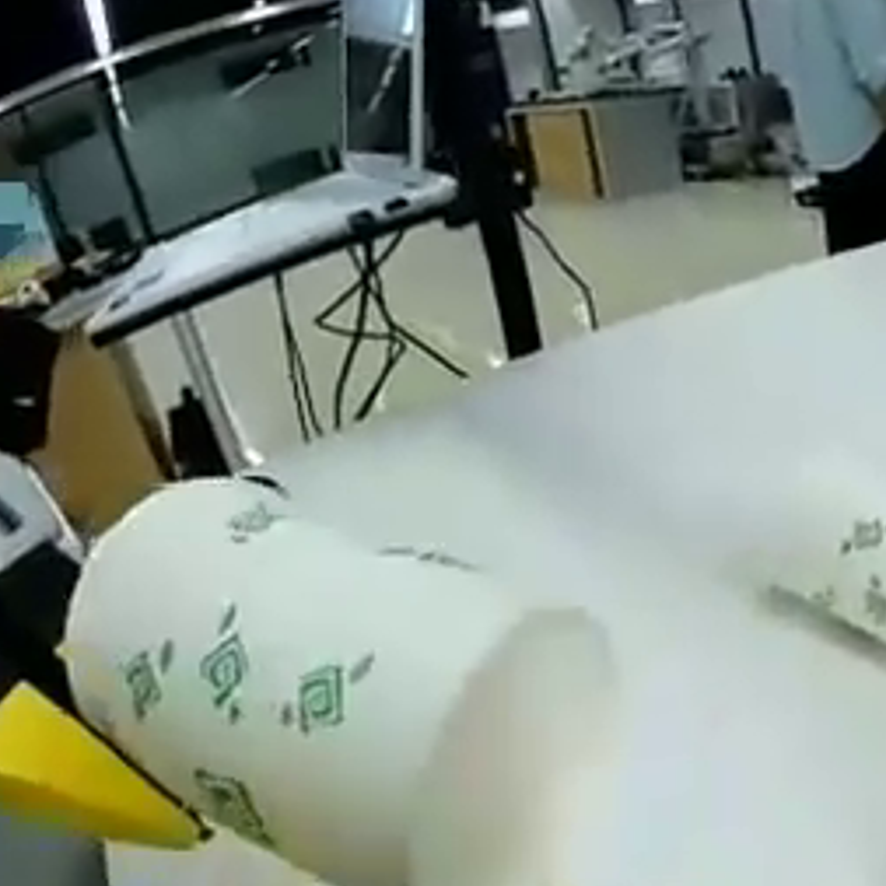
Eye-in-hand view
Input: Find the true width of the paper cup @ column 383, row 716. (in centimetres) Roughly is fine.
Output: 5 centimetres
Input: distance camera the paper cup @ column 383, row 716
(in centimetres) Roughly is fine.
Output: 9 centimetres
